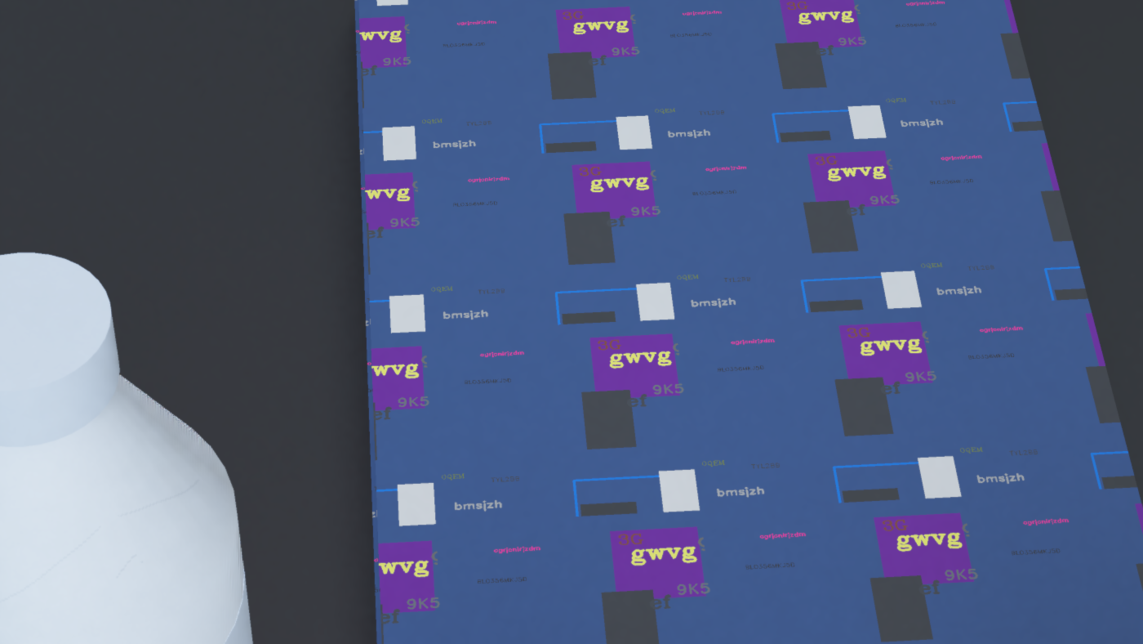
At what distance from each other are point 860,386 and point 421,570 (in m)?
0.11

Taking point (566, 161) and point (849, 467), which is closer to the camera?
point (849, 467)

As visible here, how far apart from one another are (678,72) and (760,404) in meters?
0.11

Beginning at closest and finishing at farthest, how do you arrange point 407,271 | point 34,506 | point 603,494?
point 34,506, point 603,494, point 407,271

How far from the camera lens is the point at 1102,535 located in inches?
25.00

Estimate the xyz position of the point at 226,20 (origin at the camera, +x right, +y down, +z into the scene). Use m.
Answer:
(-0.089, -0.077, 0.780)

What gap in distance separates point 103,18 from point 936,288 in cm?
23.5

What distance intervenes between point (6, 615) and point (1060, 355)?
27.2 centimetres

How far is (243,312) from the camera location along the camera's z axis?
2.326ft

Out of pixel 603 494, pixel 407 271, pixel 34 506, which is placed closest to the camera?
pixel 34 506

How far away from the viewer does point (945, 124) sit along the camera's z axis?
722mm

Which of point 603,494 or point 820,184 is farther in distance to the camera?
point 820,184

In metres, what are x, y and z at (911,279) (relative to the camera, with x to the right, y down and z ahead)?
(0.077, -0.009, 0.686)

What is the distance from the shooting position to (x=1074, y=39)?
777 mm

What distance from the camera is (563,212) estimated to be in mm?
701

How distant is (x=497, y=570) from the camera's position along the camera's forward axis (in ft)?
2.06

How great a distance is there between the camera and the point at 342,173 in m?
0.74

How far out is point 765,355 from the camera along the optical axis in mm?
670

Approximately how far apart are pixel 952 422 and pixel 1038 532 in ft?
0.11

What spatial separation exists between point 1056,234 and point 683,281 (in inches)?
3.43

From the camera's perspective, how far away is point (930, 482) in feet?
2.12

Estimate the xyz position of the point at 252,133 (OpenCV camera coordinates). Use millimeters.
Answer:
(-79, -47, 751)
